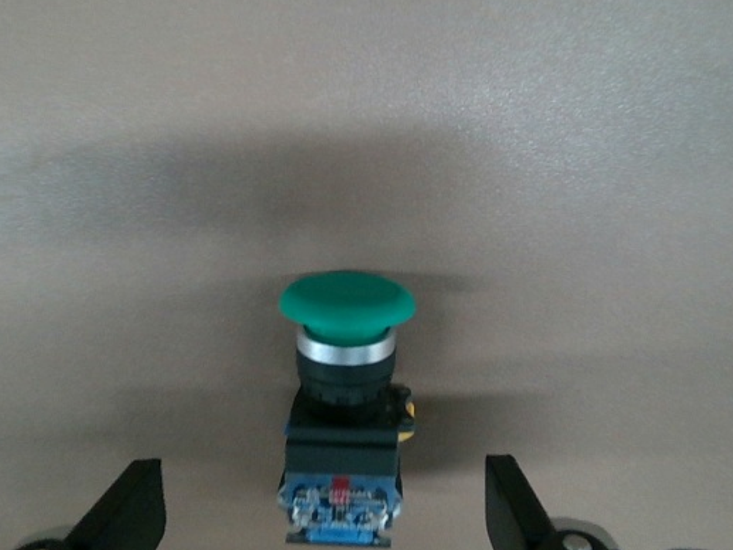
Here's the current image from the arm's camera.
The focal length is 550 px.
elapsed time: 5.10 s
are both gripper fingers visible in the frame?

Yes, both are visible.

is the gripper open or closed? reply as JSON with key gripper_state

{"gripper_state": "open"}

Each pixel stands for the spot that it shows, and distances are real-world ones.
What's the spatial distance between the spot at pixel (x=292, y=326) and the spot at pixel (x=304, y=308)?

roughly 3.0 cm

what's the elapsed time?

5.10 s

please estimate depth for the spot at pixel (x=634, y=104)

Close to 15.5 cm.

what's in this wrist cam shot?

A push-button switch with a green mushroom-shaped head and a black and blue body sits on a plain greyish-beige surface, with two black gripper fingers at the bottom edge.

Compute the norm of the vector from the green cap at (x=346, y=305) to the spot at pixel (x=248, y=41).

Around 8.3 cm.

